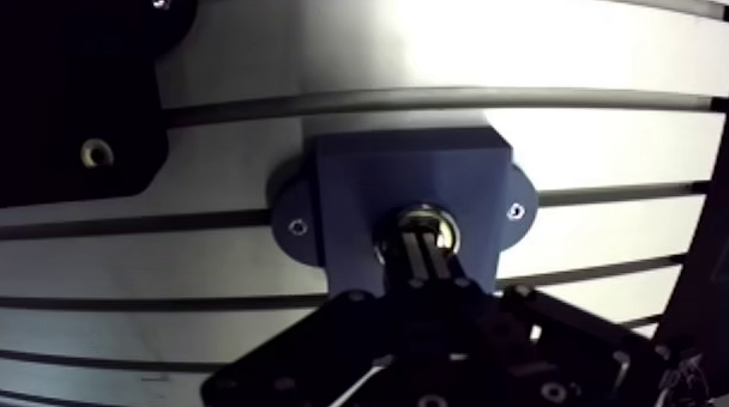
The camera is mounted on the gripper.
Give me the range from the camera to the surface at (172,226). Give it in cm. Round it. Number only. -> 20
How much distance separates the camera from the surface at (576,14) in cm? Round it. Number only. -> 17
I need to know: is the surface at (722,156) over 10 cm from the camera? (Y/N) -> Y
